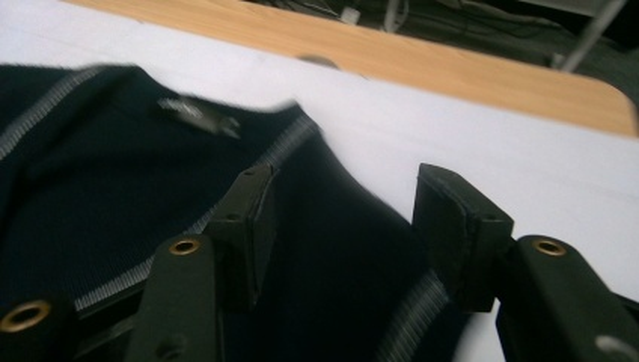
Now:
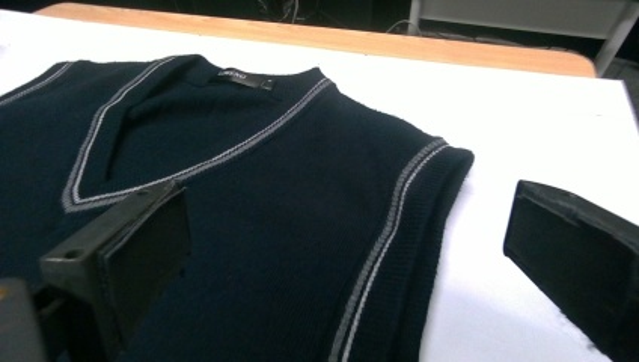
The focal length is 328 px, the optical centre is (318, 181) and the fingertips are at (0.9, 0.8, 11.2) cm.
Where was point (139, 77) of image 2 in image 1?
[43, 106]
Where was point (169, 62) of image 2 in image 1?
[91, 79]
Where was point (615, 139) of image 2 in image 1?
out of view
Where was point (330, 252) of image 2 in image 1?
out of view
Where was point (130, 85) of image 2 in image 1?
[28, 120]
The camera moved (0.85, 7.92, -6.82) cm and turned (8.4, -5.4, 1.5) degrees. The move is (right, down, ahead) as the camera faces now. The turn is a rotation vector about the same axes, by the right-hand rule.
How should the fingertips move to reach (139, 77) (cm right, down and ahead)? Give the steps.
In image 1: (43, 106)
Lens distortion: small
Corrected for the turn = (43, 106) rotated by (-8.4, 5.4, -1.5) degrees = (96, 165)
Shift in y = 165 - 77 = 88 px
Pixels from centre = 165 - 181 = -16 px
Depth = (focal length × move down - pixels from centre × move ahead) / shift = (328 × 7.92 - (-16) × (-6.82)) / 88 = (2597.76 - 109.12) / 88 = 2488.64 / 88 = 28.3 cm
Right of the camera ≈ -15.6 cm
Down from the camera ≈ -9.1 cm
From the fingertips = (right, down, depth) - fingertips = (-15.6, -9.1, 28.3) - (0.9, 0.8, 11.2) = (-16.5, -9.9, 17.1) cm
Between the fingers? no
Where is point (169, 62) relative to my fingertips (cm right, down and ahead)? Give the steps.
In image 1: (91, 79)
Lens distortion: small
Corrected for the turn = (91, 79) rotated by (-8.4, 5.4, -1.5) degrees = (138, 139)
Shift in y = 139 - 62 = 77 px
Pixels from centre = 139 - 181 = -42 px
Depth = (focal length × move down - pixels from centre × move ahead) / shift = (328 × 7.92 - (-42) × (-6.82)) / 77 = (2597.76 - 286.44) / 77 = 2311.32 / 77 = 30.0 cm
Right of the camera = (x - centre x) × depth / focal length = (169 - 318) × 30.0 / 328 = -13.6 cm
Down from the camera = (y - centre y) × depth / focal length = (62 - 181) × 30.0 / 328 = -10.9 cm
From the fingertips = (right, down, depth) - fingertips = (-13.6, -10.9, 30.0) - (0.9, 0.8, 11.2) = (-14.5, -11.7, 18.8) cm
Between the fingers? no
